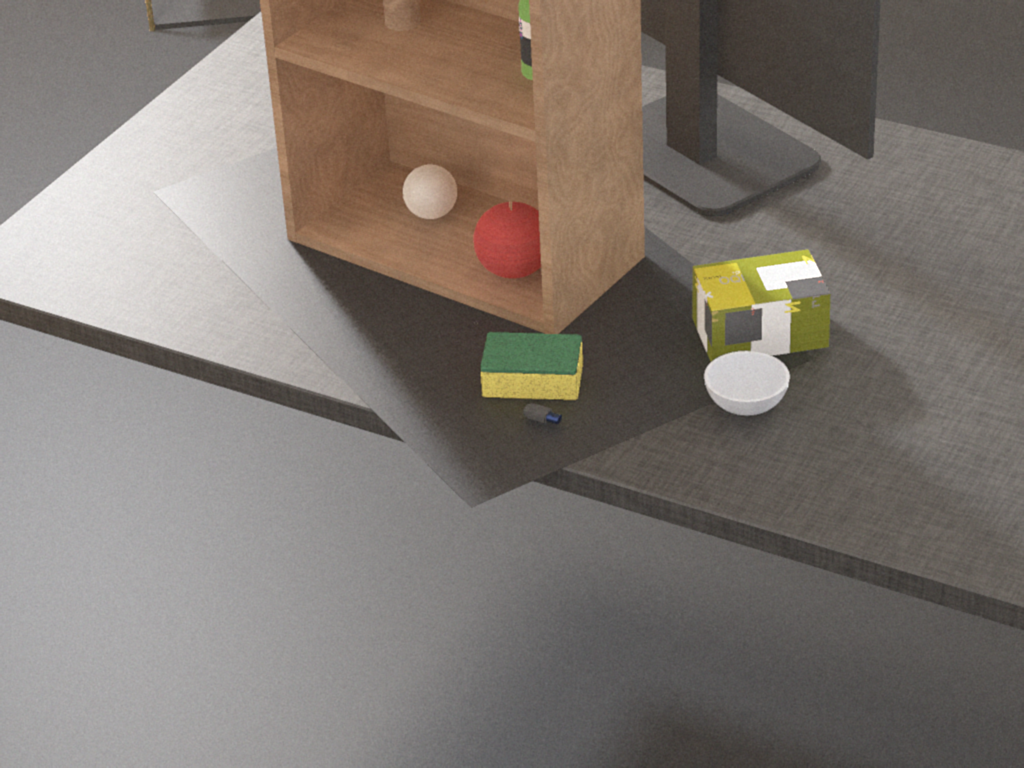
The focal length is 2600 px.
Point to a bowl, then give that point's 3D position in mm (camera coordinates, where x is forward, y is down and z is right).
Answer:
[746,382], at (2489, -1, 224)

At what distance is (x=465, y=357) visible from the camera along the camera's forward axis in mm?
2554

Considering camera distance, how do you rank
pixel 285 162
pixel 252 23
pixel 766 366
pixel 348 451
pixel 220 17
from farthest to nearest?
pixel 220 17 > pixel 348 451 > pixel 252 23 > pixel 285 162 > pixel 766 366

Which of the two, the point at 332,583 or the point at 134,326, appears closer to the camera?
the point at 134,326

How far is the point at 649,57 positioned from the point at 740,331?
1.821 meters

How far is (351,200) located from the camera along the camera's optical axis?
2.770 m

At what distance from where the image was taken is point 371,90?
275.8cm

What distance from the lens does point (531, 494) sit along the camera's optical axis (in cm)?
337.0

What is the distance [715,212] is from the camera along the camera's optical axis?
2731mm

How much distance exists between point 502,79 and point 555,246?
6.69 inches

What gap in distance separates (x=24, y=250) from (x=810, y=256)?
32.66 inches

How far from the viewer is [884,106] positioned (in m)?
4.106

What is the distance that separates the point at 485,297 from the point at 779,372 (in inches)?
12.75

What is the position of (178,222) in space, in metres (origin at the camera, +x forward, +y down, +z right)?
(2.773, -0.172, -0.356)

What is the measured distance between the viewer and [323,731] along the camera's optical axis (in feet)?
9.962

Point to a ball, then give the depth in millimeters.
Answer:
(430, 191), 2695 millimeters

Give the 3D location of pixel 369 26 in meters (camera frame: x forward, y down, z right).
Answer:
(2.617, -0.360, -0.143)

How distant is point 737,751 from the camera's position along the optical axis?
2980 mm

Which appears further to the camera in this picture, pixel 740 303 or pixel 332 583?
pixel 332 583
